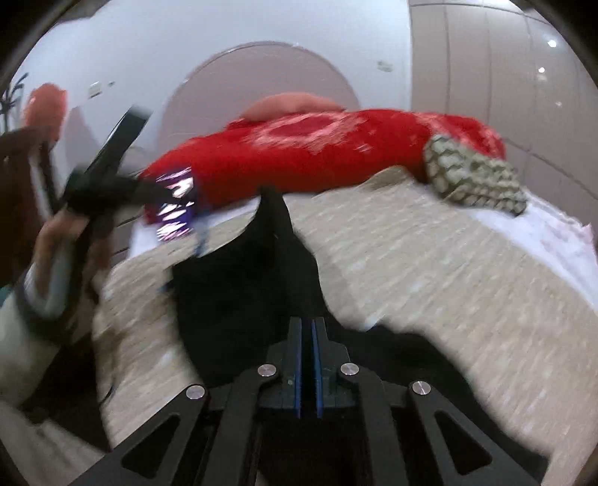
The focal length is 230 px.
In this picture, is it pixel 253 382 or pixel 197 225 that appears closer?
pixel 253 382

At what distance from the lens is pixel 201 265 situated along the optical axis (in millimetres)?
318

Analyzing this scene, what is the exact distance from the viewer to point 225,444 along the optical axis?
0.149ft

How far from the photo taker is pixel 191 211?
17.51 inches

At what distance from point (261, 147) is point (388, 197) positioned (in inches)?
14.80

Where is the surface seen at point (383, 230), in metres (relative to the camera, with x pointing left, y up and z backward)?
(-0.161, 0.066, -0.427)

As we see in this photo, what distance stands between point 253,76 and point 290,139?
3.212 ft

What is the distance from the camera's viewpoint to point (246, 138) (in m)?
0.707

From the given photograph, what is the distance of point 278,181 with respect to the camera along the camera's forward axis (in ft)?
1.673

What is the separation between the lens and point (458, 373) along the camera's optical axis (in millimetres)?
186

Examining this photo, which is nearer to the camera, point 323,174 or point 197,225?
point 197,225

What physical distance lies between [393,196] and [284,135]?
389 mm

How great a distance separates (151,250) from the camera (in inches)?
15.26

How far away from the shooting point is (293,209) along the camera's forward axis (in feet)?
1.629

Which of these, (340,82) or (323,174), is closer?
(323,174)

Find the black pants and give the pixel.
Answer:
(242, 283)

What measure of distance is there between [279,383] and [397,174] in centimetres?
64.1

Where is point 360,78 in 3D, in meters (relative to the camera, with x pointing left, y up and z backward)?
(-0.491, 1.541, -1.394)
